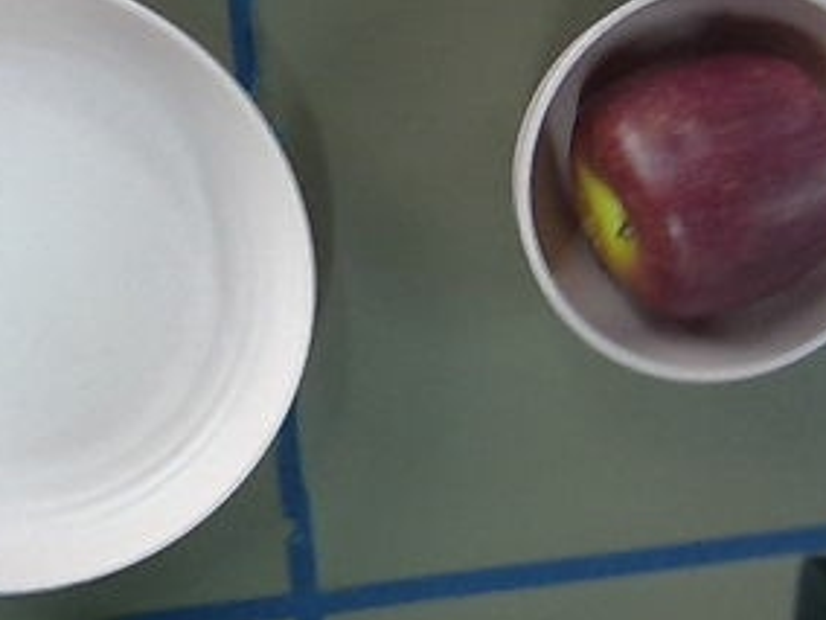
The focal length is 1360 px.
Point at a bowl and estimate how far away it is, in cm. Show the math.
Pixel: (719, 10)
Edge pixels: (629, 1), (805, 352)
Span in pixels = √((805 - 629)² + (352 - 1)²) = 393 px
True span ≈ 11.8 cm
Depth = focal length · true span / span in pixels = 1360 · 11.8 / 393 = 40.8 cm
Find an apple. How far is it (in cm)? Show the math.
Pixel: (714, 193)
Edge pixels: (676, 56), (749, 301)
Span in pixels = √((749 - 676)² + (301 - 56)²) = 256 px
True span ≈ 7.5 cm
Depth = focal length · true span / span in pixels = 1360 · 7.5 / 256 = 39.8 cm
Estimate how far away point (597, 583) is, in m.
0.478
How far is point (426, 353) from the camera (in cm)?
45.3
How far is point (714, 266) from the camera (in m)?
0.389
